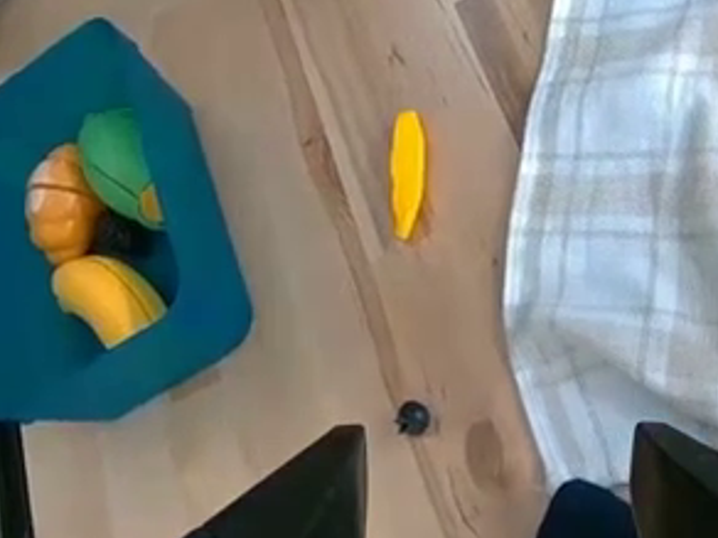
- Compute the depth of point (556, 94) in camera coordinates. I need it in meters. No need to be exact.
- 0.36 meters
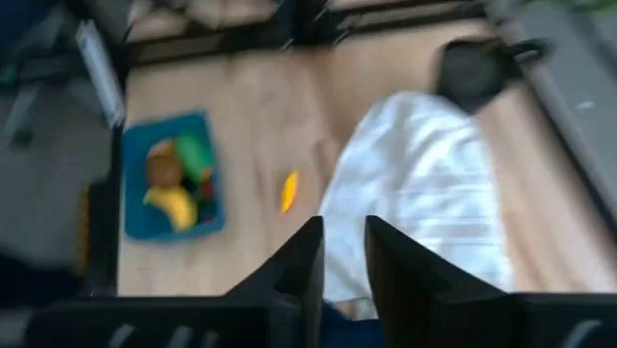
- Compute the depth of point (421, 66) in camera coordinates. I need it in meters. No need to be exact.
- 0.61 meters
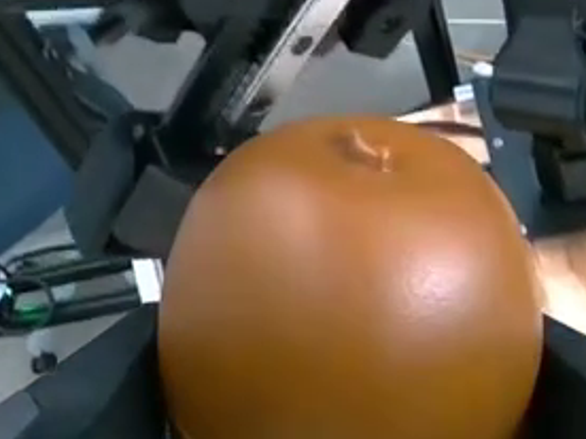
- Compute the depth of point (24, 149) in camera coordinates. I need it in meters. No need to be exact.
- 1.62 meters
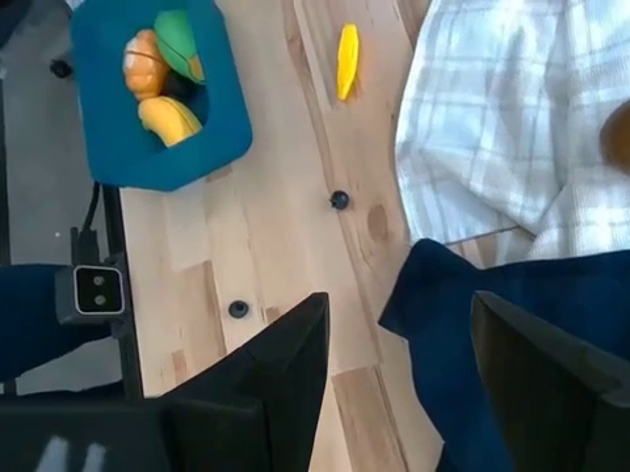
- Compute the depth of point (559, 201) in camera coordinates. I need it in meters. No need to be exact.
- 0.25 meters
